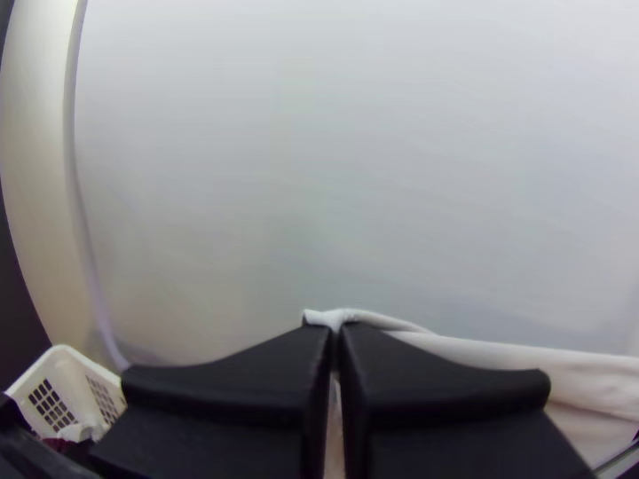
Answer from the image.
Prompt: Point (115, 171) or point (212, 32): which one is farther away from the camera?
Response: Point (115, 171) is further.

Prompt: Depth-wise, point (236, 138) or point (117, 203): which comes first?
Response: Point (236, 138) is closest.

Prompt: What's the depth of point (201, 192) in this frame?
Response: Its depth is about 19.1 inches.

Prompt: Depth to point (173, 129), please.
Response: The camera is 17.7 inches from point (173, 129).

Prompt: Guess how far point (325, 255) is from the lens.
Response: 19.4 inches from the camera.

